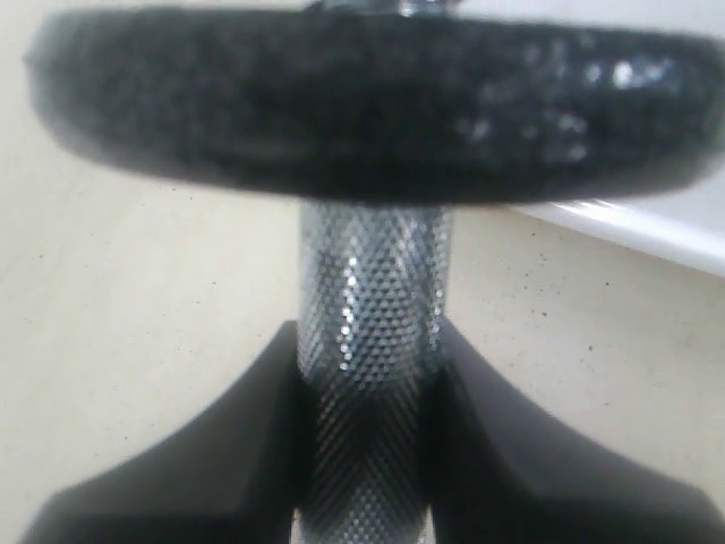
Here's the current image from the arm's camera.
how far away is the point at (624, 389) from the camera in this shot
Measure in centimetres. approximately 20.6 cm
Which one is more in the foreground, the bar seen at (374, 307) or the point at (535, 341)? the bar seen at (374, 307)
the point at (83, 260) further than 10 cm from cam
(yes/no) yes
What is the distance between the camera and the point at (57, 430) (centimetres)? approximately 27.5 cm
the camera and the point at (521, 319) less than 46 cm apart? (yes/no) yes
